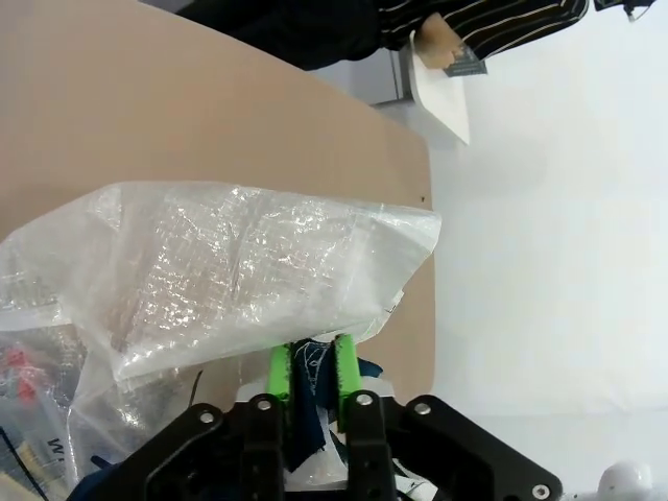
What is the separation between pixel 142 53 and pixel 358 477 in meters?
0.337

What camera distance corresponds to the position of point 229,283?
0.125 meters

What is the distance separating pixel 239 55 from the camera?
0.347 meters

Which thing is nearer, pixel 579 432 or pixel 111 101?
pixel 111 101

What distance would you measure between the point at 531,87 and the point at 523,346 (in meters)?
1.001

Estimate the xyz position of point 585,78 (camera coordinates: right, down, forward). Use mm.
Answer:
(921, -722, 1091)

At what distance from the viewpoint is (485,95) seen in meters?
1.310

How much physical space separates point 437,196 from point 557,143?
0.523 m

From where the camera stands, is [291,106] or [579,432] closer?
[291,106]

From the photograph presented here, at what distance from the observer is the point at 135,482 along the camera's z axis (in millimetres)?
71

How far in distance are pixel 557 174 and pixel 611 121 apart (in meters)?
0.309

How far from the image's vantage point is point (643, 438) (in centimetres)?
101.9

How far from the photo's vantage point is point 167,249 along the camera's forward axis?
0.125 meters

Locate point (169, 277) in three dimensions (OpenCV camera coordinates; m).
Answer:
(-0.061, 0.003, 0.124)

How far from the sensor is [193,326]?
0.124 m

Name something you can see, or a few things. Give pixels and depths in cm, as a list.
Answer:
- navy handle (309, 403): 11.9 cm

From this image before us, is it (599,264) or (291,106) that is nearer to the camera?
(291,106)

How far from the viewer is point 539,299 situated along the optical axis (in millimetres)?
1278
